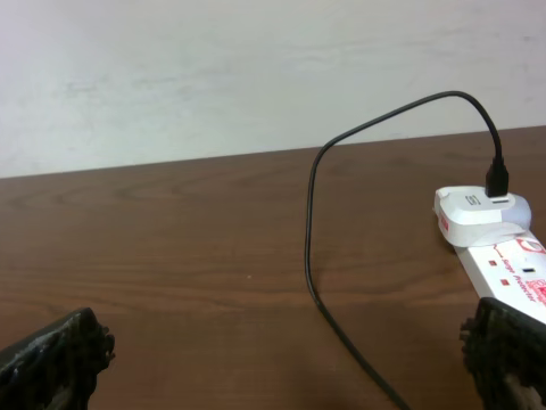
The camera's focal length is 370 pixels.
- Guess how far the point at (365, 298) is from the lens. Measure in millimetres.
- About 316mm.
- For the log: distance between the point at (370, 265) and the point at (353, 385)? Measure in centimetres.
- I'd say 12.3cm.
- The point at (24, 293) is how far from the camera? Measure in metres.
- Looks like 0.403m.
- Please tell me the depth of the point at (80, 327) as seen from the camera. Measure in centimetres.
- Approximately 8.5cm.
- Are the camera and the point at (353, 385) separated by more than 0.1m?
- yes
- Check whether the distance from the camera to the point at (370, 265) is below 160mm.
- no
